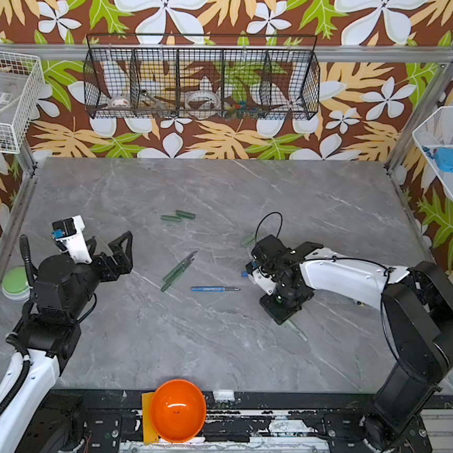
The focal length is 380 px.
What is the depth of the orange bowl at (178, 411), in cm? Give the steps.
Opposite edges: (156, 432), (199, 390)
True span: about 11.2 cm
Span in the image = sqrt((199 - 156)^2 + (432 - 390)^2) = 60 px
Distance from the camera = focal length * true span / span in the image = 380 * 11.2 / 60 = 70.9 cm
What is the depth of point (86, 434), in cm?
74.9
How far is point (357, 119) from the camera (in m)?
1.139
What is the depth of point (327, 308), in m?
0.926
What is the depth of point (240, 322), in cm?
90.8
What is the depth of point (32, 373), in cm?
52.8
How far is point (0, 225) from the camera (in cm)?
110.5
